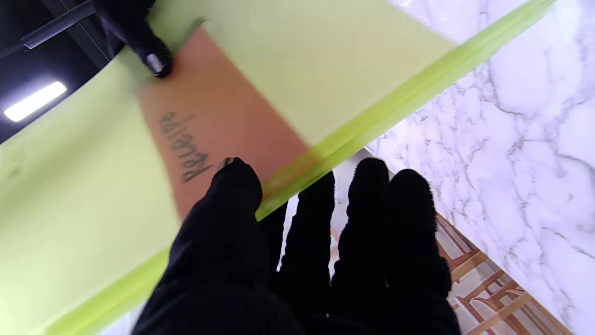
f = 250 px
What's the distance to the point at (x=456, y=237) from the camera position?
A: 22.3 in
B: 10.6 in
A
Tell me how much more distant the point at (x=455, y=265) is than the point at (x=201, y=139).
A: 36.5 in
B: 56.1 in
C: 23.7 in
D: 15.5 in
D
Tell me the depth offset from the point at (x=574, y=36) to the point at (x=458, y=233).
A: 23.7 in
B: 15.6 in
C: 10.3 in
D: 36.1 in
B
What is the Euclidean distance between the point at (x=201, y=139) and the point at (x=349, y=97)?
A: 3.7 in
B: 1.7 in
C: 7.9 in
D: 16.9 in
A
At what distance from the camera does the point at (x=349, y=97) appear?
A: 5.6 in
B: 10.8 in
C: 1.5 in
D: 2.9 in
A
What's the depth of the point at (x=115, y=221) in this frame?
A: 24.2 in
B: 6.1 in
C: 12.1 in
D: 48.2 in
B
